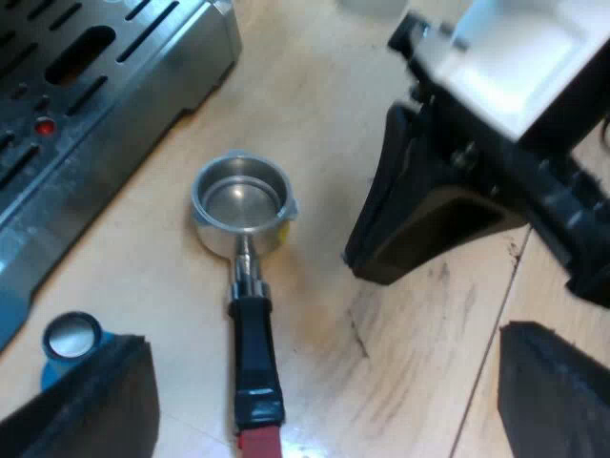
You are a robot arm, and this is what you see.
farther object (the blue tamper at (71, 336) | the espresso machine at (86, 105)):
the espresso machine
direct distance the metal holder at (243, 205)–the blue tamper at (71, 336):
13.8 cm
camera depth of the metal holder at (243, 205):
35.9 cm
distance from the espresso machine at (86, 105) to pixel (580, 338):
33.2 cm
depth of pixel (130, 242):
35.1 cm
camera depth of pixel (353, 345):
34.4 cm
